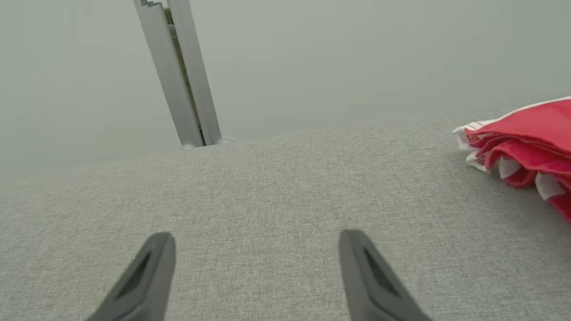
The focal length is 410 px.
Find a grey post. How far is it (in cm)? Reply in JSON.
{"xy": [161, 28], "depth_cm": 62.5}
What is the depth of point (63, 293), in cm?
25.4
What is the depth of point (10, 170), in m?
0.793
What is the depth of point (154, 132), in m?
0.725
